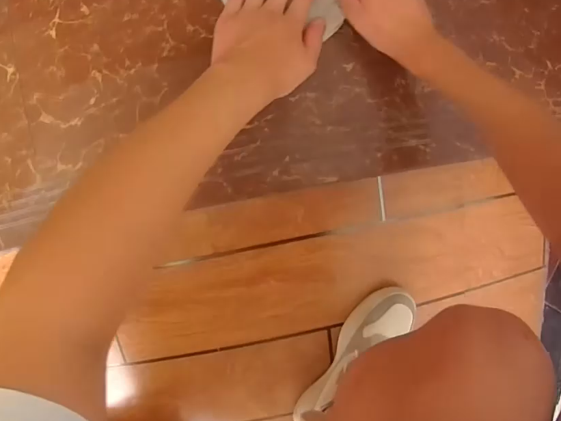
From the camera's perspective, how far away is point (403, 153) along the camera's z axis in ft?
1.557

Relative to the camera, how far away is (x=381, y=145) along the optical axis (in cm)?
46.7

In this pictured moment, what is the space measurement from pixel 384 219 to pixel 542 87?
328 millimetres

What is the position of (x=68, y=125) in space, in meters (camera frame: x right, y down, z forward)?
(-0.227, -0.097, 0.409)

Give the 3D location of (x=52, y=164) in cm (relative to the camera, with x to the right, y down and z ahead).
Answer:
(-25.1, -5.6, 41.6)

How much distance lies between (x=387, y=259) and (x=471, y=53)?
0.353 meters

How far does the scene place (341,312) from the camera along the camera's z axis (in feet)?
2.215

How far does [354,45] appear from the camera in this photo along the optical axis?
443mm

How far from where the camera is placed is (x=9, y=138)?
401 millimetres

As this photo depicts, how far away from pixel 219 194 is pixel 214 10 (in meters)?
0.203

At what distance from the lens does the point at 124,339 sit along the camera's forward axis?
0.641m

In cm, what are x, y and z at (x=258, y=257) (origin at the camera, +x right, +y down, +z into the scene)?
(-3.4, 7.1, 63.6)

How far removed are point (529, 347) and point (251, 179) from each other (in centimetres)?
32.3

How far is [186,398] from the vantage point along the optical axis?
0.676 meters

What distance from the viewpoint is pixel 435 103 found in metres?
0.466

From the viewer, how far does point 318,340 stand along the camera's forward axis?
0.674m
